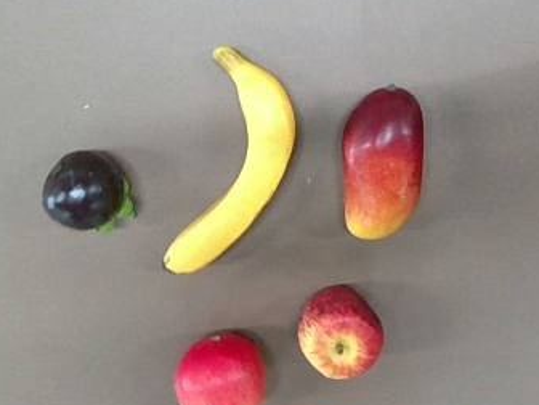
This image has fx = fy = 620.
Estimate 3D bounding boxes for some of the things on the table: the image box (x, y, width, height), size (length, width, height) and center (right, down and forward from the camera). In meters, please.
purple eggplant: [42, 151, 93, 82]; [0.062, 0.059, 0.053]; [-0.138, -0.013, 0.509] m
yellow banana: [164, 47, 131, 226]; [0.183, 0.075, 0.032]; [-0.028, -0.025, 0.508] m
red apple: [298, 284, 85, 95]; [0.065, 0.061, 0.065]; [0.058, 0.102, 0.525] m

